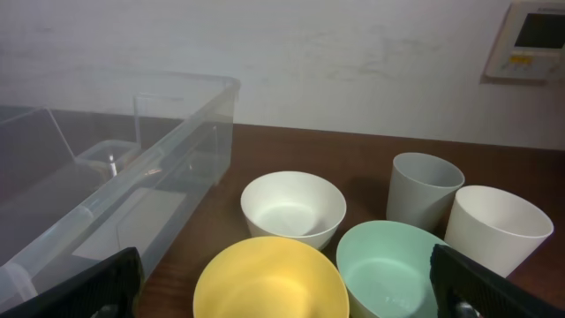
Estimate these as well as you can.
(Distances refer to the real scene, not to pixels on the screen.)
(1) How long would a straight line from the spot at 354,132 to the spot at 148,279 be? A rough figure will do.
Solution: 19 inches or so.
(2) Report the depth value at the spot at 148,279. A rough figure will do.
Solution: The camera is 11 inches from the spot at 148,279.
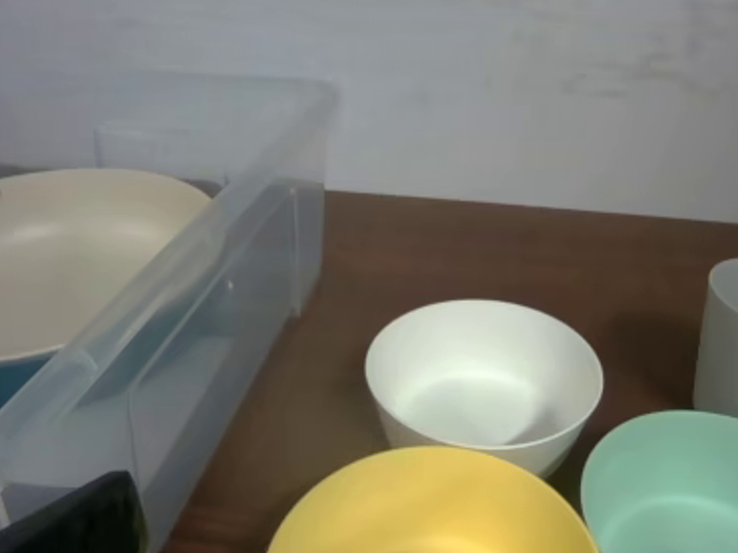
(3) How long would a straight line from the spot at 737,96 to the spot at 158,418 be? A rough figure will do.
Solution: 20 inches or so.
(4) Report the depth value at the spot at 158,418. A rough figure will do.
Solution: The camera is 10 inches from the spot at 158,418.
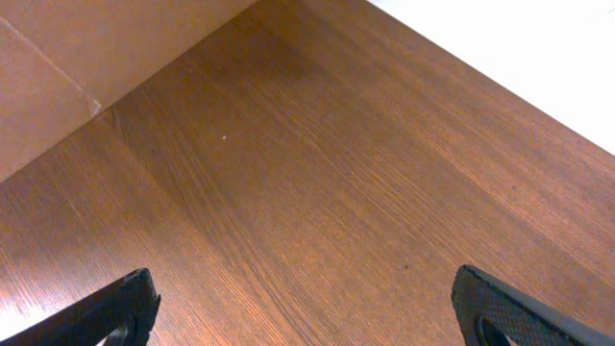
(5) How long would a straight line from the spot at 47,239 to the spot at 20,139 be? A rough figure will do.
Solution: 5 inches or so.
(6) Report the depth value at the spot at 470,35. A rough figure will do.
Solution: The camera is 16 inches from the spot at 470,35.
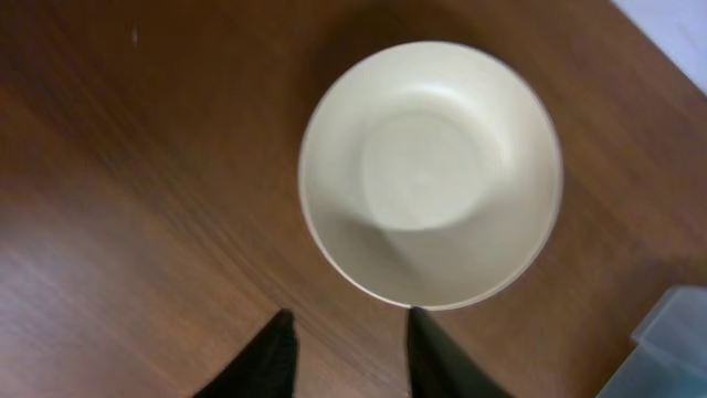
(7) How long would a straight line from the spot at 210,157 to the spot at 453,79 be? A rough figure will do.
Solution: 8 inches or so.
(8) Report the depth value at the spot at 138,132. A rough figure will do.
Solution: The camera is 12 inches from the spot at 138,132.
